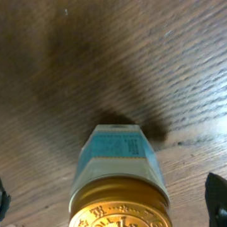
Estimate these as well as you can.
[INFO] the gold-lidded jar at x=117, y=183 lateral position vs fingertips: Right: 0.8 cm.
[INFO] the gold-lidded jar at x=117, y=183 distance to camera: 7.4 cm.
[INFO] the gold-lidded jar at x=117, y=183 up/down offset (gripper frame): Up: 1.7 cm.
